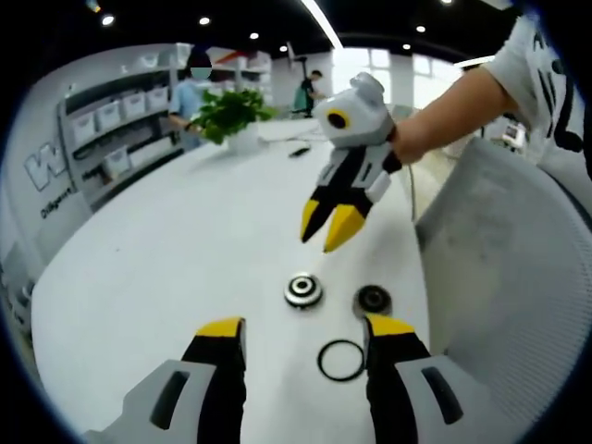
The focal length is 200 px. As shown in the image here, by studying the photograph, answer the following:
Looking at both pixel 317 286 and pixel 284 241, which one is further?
pixel 284 241

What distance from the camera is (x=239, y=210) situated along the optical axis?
15.22 inches

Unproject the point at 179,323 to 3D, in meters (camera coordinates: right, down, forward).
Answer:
(-0.149, 0.118, 0.187)

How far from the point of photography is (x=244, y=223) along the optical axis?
0.347m

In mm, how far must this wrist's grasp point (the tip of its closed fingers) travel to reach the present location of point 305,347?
78

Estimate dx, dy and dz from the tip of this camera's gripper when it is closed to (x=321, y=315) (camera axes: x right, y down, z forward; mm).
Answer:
(18, 37, 79)

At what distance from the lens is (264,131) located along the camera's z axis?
1.221 metres

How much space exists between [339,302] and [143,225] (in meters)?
0.487

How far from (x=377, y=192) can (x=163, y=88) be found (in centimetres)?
253.0

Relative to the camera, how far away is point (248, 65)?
107.46 inches

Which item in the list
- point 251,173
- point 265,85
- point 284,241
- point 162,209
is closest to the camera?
point 284,241

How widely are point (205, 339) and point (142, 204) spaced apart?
65.1 cm

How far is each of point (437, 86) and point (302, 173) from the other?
4.918m

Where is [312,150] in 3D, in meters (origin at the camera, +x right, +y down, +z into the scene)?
(0.041, -0.290, 0.705)

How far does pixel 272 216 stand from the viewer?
13.95 inches

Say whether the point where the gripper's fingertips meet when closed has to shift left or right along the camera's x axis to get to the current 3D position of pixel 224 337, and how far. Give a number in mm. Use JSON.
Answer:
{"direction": "left", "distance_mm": 40}

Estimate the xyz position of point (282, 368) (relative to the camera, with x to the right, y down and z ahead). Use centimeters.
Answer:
(-1.8, 13.3, 14.9)

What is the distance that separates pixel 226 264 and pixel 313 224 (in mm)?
143

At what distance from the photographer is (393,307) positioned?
7.52 inches

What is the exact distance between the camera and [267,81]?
11.177 ft

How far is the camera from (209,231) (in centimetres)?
33.5

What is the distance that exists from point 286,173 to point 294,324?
0.420 meters

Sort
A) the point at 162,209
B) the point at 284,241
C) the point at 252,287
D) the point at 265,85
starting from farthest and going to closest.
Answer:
the point at 265,85 > the point at 162,209 > the point at 284,241 > the point at 252,287

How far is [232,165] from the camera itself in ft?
2.152

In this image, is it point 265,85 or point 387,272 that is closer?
point 387,272

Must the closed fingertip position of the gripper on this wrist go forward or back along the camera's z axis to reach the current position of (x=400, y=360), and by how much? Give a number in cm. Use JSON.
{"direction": "back", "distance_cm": 5.9}

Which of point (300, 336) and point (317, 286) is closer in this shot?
point (300, 336)
